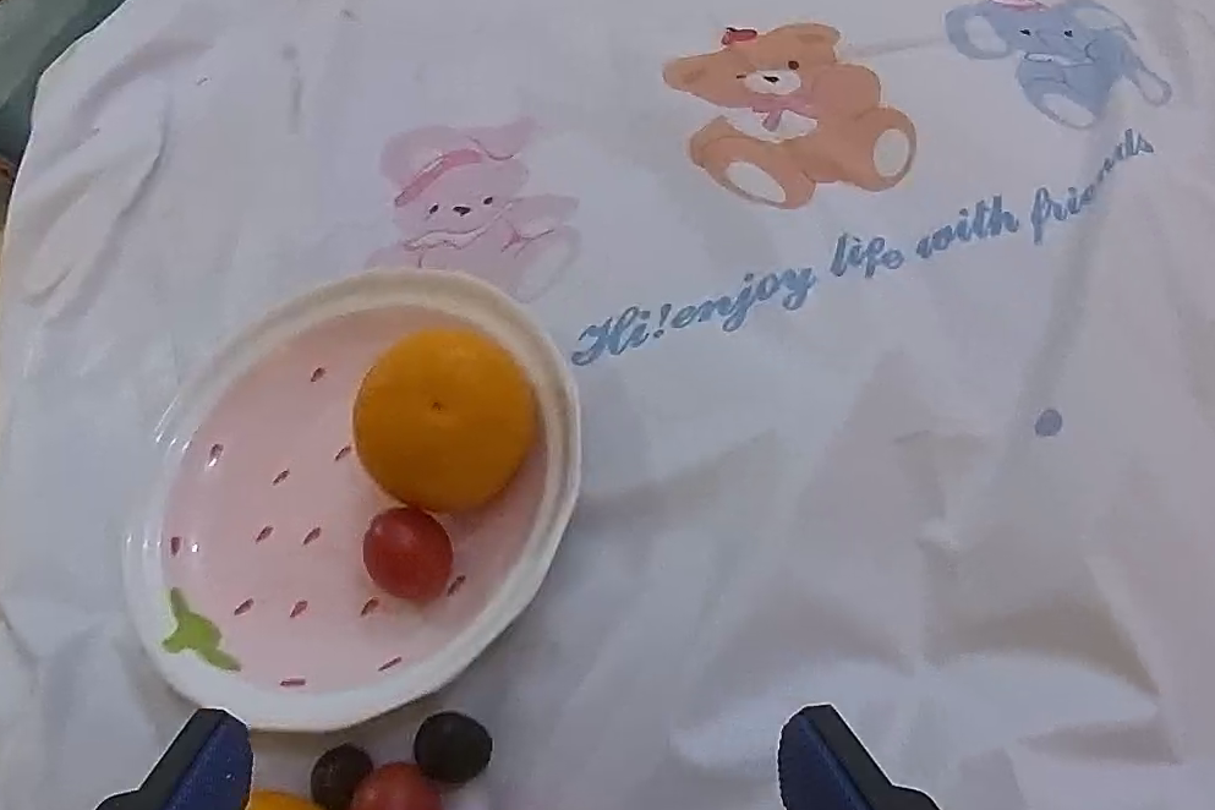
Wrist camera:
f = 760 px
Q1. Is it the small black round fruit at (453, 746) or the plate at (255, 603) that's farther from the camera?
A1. plate

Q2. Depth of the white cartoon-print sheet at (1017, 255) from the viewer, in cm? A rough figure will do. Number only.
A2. 23

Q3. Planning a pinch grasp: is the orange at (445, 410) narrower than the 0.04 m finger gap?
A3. No

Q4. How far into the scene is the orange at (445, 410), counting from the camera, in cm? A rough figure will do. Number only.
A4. 25

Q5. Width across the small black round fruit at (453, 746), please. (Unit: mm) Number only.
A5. 24

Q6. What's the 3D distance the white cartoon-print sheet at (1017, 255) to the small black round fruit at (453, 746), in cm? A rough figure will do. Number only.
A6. 27

